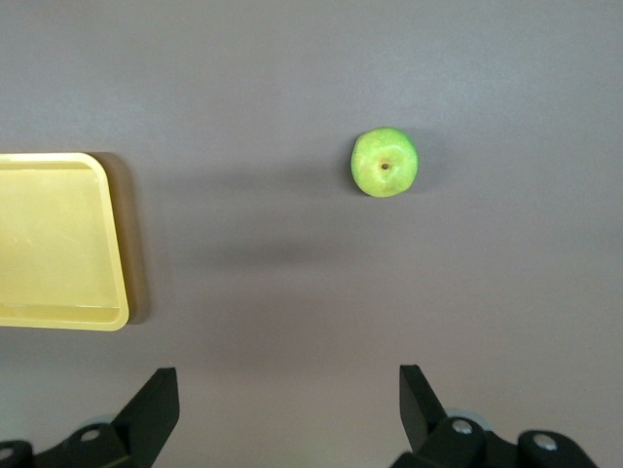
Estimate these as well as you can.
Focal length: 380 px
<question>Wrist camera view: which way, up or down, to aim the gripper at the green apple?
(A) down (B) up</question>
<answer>(B) up</answer>
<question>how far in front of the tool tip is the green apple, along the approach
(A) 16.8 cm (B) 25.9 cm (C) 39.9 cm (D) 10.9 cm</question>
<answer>(B) 25.9 cm</answer>
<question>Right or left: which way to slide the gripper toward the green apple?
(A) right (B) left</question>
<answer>(A) right</answer>
